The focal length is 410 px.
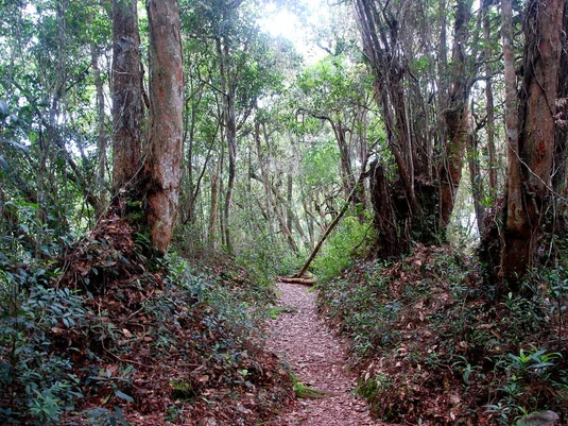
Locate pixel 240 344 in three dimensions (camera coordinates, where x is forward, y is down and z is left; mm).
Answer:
(5773, 1849, 608)

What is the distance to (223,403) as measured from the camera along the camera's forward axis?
4.36 metres

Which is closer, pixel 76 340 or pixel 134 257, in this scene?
pixel 76 340

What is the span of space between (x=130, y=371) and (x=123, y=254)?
87.5 inches

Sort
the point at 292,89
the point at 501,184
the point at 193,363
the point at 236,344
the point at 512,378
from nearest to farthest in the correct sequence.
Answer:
the point at 512,378 → the point at 193,363 → the point at 236,344 → the point at 501,184 → the point at 292,89

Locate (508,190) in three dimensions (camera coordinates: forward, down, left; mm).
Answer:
(5177, -287, -2886)

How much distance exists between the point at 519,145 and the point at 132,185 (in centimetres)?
555

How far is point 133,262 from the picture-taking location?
5807 mm

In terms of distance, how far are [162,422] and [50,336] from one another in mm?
1347

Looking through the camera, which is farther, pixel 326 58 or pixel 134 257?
pixel 326 58

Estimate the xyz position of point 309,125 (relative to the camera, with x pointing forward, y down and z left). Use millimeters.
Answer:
(17395, -3707, -1093)

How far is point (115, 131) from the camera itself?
7.04 meters

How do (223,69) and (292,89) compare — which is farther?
(292,89)

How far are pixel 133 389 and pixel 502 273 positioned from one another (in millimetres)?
4587

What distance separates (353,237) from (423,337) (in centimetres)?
660

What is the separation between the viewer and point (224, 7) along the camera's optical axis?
11686mm

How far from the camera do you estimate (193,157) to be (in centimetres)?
1550

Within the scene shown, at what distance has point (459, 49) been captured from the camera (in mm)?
9309

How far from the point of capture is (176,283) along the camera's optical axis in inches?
254

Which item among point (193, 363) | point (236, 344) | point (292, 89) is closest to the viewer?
point (193, 363)

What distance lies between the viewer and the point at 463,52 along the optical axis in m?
9.24

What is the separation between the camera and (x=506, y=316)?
489cm

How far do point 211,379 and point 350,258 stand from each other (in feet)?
24.3
